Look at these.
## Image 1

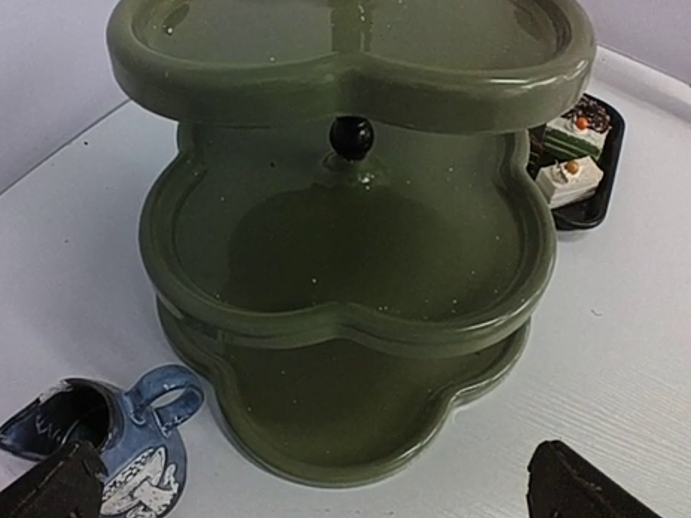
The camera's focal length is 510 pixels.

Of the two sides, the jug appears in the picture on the left.
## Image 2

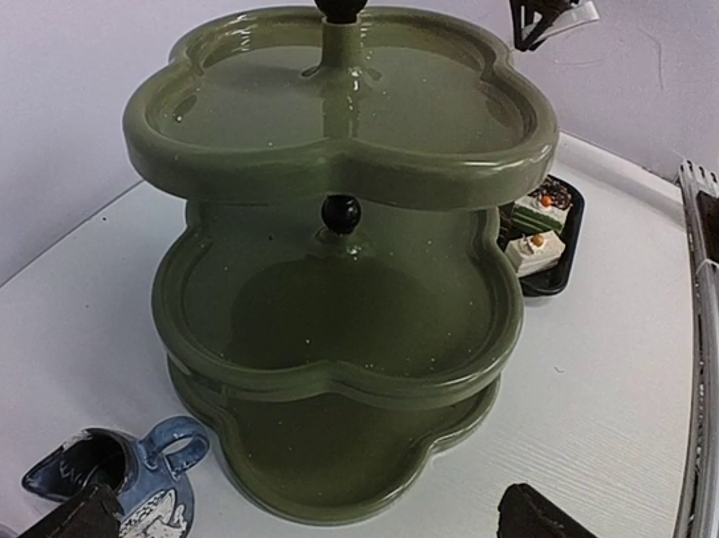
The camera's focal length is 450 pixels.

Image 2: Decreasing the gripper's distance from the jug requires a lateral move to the left.
